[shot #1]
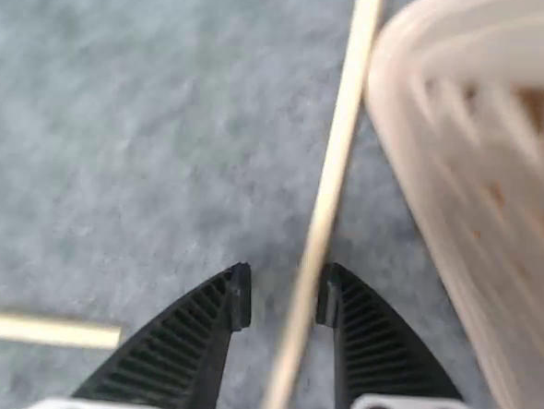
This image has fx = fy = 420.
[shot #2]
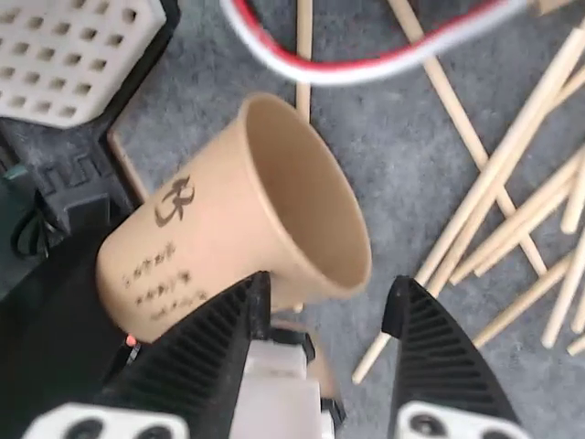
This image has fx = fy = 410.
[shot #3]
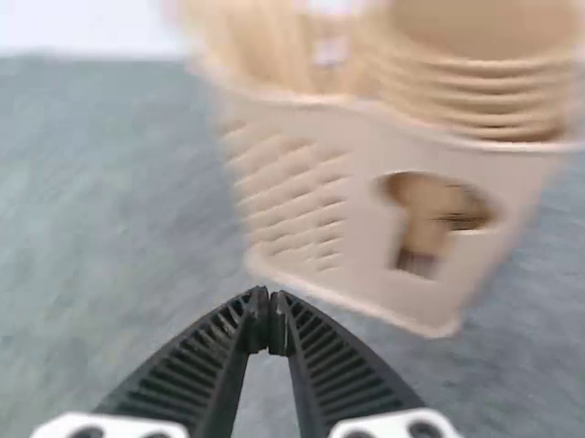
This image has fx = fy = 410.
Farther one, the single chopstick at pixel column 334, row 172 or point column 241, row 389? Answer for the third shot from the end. point column 241, row 389
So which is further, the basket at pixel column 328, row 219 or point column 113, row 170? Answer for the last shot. point column 113, row 170
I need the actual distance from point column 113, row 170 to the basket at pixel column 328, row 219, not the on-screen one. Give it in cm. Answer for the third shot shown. 21.1 cm
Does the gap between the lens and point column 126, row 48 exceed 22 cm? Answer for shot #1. no
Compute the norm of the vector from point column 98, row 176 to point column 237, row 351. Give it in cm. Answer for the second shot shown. 11.4 cm
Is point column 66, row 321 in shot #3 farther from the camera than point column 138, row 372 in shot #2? yes
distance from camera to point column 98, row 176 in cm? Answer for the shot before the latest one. 17.8 cm
